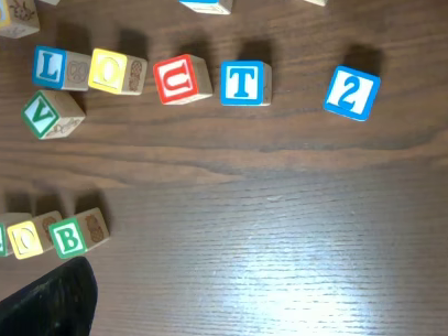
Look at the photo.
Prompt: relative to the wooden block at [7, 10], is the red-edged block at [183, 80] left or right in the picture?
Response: Right.

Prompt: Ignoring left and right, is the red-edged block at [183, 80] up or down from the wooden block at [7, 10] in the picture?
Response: Down.

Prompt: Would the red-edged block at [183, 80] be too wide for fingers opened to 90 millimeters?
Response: Nope.

